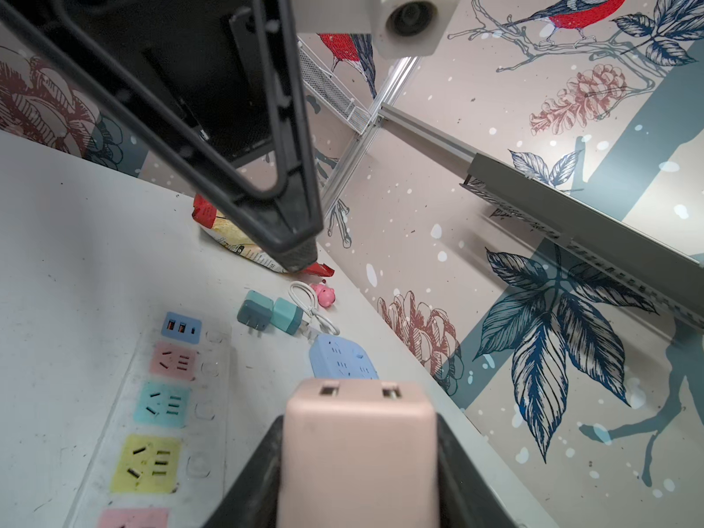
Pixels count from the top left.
[INFO] true distance the plug at pixel column 357, row 447 to point column 276, row 403 (m): 0.293
[INFO] true distance point column 173, row 123 to point column 635, row 199 (m): 0.705
[INFO] true distance point column 511, row 440 to point column 122, row 177 (m): 0.842
[INFO] true distance point column 342, row 314 to point column 249, row 384 (m): 0.301
[INFO] the plug at pixel column 357, row 447 or point column 342, row 314 in front: plug at pixel column 357, row 447
